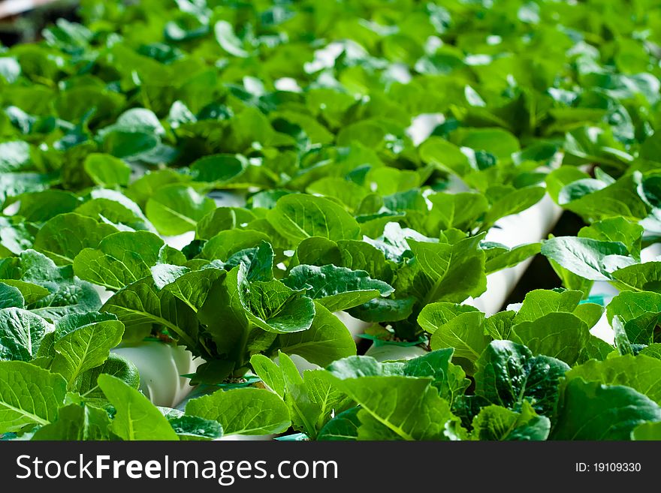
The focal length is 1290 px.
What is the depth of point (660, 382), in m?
1.13
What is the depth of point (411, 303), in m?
1.40
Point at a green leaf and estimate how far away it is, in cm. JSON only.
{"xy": [397, 407], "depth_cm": 109.5}
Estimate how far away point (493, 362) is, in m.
1.17
